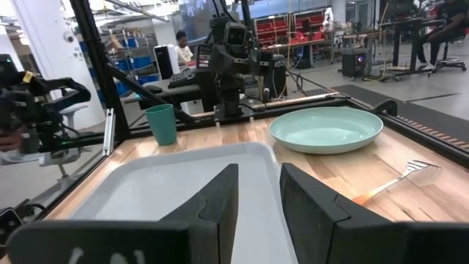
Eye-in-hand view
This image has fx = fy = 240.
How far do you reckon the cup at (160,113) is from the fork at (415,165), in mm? 601mm
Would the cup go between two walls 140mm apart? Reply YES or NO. YES
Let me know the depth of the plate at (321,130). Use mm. 631mm
